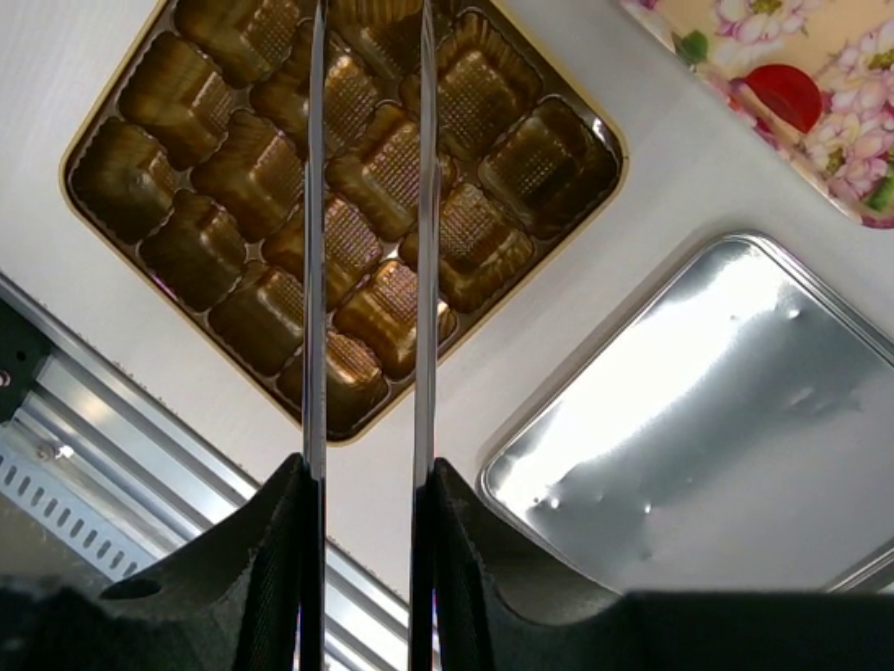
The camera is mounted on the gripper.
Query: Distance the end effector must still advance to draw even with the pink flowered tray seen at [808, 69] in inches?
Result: 7.1 inches
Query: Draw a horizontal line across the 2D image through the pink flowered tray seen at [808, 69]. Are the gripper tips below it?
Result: yes
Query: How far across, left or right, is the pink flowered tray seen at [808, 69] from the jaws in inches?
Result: right: 6.8 inches
